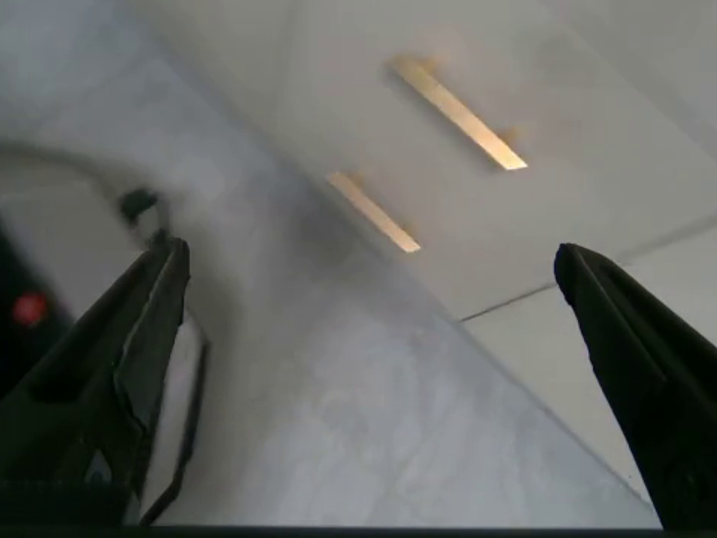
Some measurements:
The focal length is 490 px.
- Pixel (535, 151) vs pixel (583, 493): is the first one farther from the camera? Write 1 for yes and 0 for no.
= 0
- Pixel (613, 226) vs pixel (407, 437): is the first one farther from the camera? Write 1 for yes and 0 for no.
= 0
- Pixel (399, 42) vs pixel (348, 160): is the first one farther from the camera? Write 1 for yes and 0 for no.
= 0
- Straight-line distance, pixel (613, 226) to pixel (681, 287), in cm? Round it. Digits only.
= 8
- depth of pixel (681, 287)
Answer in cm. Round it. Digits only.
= 42
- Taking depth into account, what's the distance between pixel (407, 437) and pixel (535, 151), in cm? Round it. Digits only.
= 54
